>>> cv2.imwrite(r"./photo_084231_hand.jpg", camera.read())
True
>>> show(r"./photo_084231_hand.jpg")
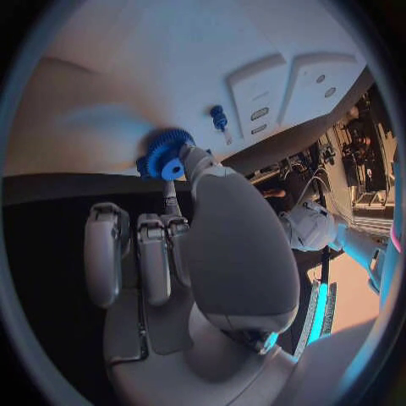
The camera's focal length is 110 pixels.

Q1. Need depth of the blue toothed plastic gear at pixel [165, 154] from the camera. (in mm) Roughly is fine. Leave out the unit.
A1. 129

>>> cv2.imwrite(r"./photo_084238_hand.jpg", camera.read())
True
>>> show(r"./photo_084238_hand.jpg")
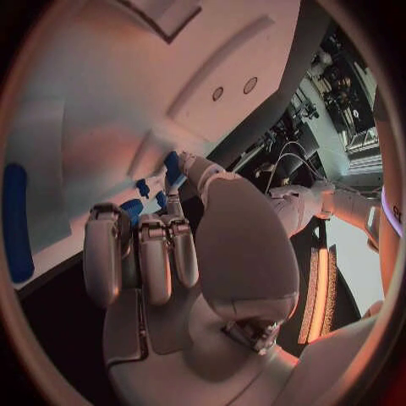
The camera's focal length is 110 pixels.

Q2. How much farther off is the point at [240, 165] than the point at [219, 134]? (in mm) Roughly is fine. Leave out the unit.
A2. 1303

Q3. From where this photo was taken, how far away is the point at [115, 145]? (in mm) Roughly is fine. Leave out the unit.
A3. 68

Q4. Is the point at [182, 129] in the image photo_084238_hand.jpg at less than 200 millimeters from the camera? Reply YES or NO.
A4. YES

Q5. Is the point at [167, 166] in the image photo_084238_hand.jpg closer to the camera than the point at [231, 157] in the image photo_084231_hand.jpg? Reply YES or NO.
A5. YES

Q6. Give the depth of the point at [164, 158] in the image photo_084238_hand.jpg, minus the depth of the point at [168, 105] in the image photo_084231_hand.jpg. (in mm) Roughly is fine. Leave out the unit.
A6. 48

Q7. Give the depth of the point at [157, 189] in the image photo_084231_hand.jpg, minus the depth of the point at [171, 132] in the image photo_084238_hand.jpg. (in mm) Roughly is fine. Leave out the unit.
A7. 202

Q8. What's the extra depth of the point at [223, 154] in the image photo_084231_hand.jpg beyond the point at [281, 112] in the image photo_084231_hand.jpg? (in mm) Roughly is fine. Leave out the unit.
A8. 103

